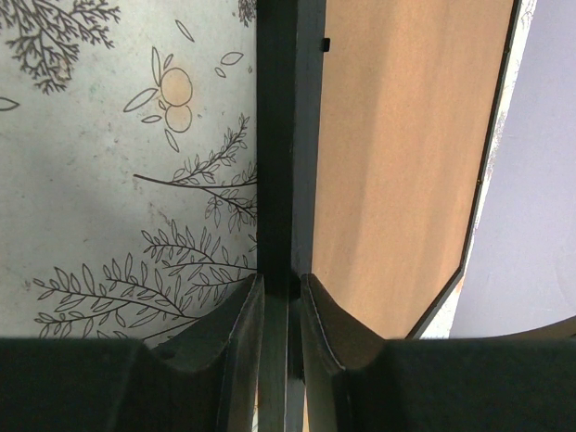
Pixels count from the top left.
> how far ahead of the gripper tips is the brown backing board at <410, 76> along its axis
11 cm.
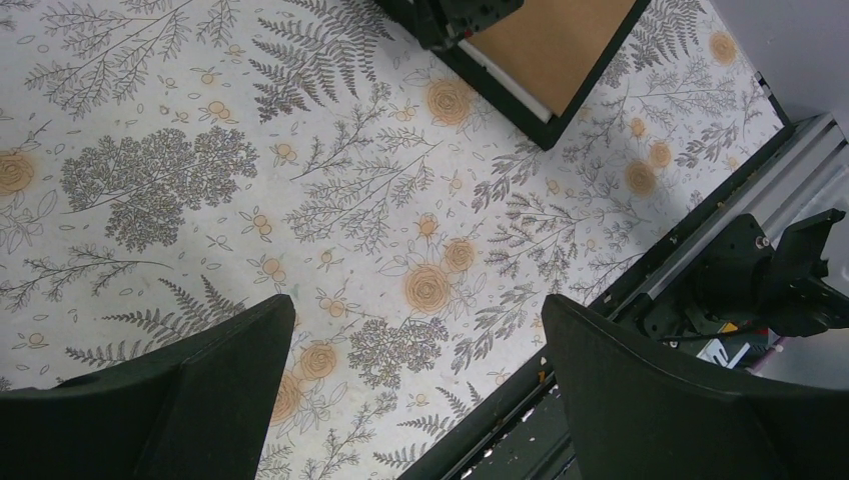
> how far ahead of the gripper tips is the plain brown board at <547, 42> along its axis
34 cm.
